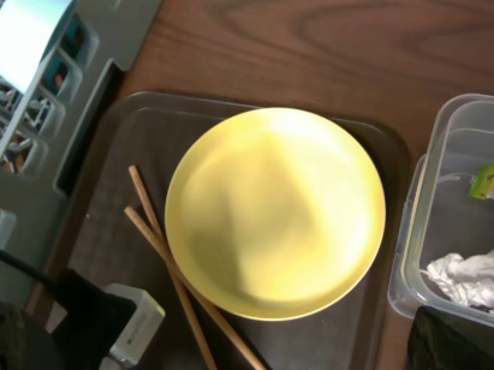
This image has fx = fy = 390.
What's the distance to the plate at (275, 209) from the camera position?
about 35cm
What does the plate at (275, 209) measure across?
about 19cm
